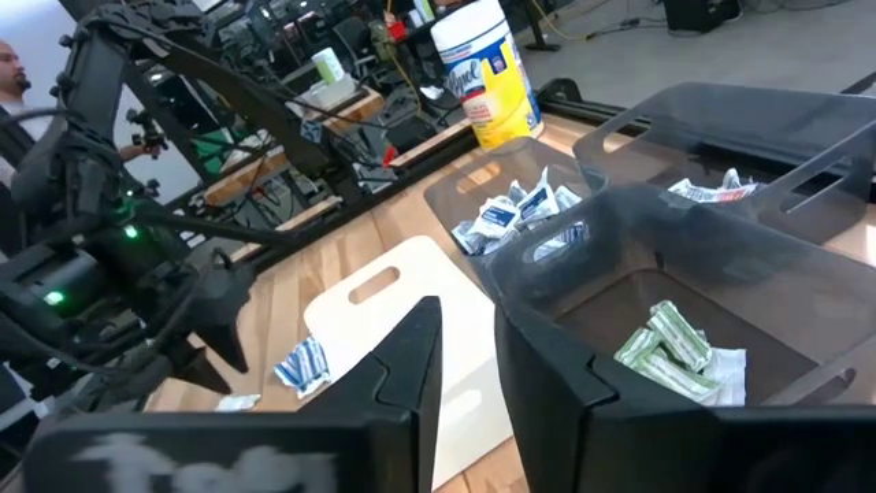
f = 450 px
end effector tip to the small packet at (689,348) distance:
10in
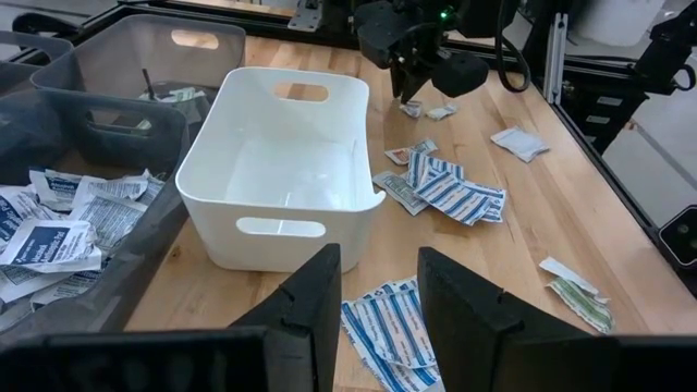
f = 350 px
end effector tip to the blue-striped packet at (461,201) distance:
10in
